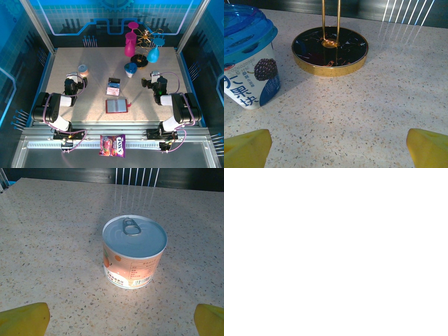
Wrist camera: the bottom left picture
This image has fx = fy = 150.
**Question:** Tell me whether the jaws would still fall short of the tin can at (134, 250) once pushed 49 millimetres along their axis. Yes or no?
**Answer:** yes

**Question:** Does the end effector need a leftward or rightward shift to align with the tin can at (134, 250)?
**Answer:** right

